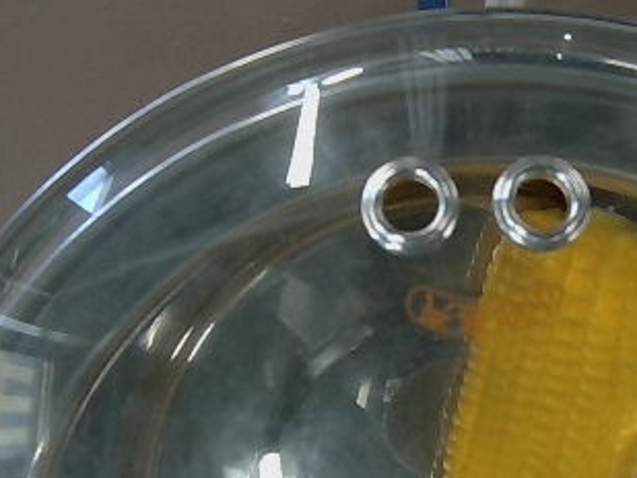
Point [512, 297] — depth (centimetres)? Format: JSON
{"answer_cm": 23}

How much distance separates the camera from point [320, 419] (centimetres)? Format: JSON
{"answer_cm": 28}

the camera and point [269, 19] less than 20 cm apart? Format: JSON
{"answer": false}

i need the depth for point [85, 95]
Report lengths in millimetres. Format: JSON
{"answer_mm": 323}

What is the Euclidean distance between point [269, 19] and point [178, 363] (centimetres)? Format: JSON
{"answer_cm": 12}

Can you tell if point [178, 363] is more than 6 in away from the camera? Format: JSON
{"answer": true}

